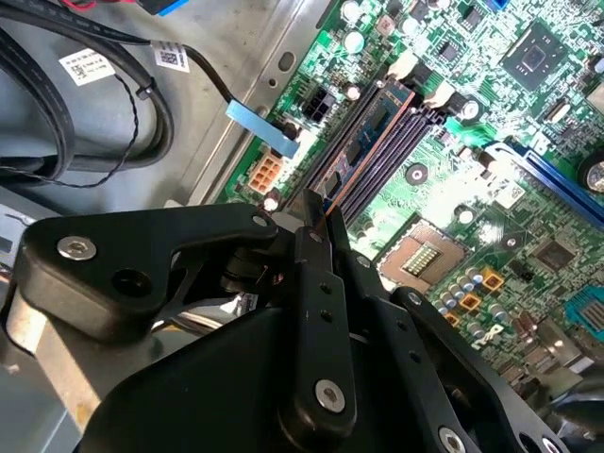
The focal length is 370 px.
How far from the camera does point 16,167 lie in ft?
0.56

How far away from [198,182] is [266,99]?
0.194 feet

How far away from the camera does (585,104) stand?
18.0 cm

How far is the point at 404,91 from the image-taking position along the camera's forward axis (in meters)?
0.15

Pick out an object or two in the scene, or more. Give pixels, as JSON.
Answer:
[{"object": "ram", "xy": [363, 142]}]

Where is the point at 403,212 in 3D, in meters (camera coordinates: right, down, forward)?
(0.056, -0.007, 0.205)

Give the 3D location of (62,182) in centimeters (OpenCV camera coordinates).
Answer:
(-13.0, -2.4, 20.2)

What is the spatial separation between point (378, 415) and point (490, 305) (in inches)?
7.88

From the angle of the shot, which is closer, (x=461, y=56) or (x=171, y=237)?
(x=171, y=237)

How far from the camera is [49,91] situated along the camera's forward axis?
0.15 metres

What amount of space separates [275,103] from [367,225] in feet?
0.27

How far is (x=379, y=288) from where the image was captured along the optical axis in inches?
4.53

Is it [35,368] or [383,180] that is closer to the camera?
[35,368]

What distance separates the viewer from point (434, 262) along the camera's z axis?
22.1 cm

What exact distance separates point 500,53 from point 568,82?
0.125 feet

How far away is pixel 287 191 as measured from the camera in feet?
0.63

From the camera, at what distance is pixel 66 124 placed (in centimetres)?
16.1

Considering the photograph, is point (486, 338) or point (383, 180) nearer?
point (383, 180)
